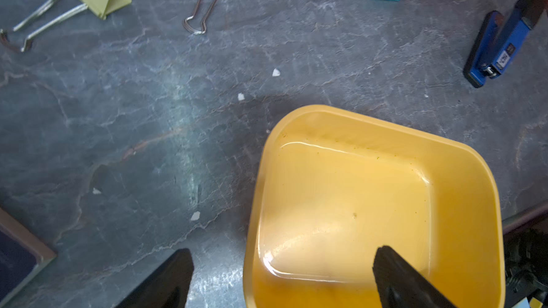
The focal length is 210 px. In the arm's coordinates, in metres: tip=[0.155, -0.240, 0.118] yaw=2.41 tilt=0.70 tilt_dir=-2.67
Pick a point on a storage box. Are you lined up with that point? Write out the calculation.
Storage box: at (463, 160)
Where the gripper would land if lowered straight down: (249, 215)
Offset right in the picture ≈ 0.214 m
Offset up in the picture ≈ 0.050 m
Picture right, in the arm's axes = (cos(yaw), sin(yaw)) = (cos(2.41), sin(2.41)) = (-0.744, 0.668)
Picture up, in the arm's axes = (-sin(yaw), cos(yaw)) = (-0.668, -0.744)
Move = offset right × picture right + offset up × picture up = 0.214 × (-0.744, 0.668) + 0.050 × (-0.668, -0.744) = (-0.193, 0.106) m
Goal = tip + move = (0.155, -0.240) + (-0.193, 0.106) = (-0.038, -0.134) m
Length of the move = √((-0.193)² + 0.106²) = 0.220 m
Lined up (within 0.02 m)? 0.220 ≥ 0.02, so no
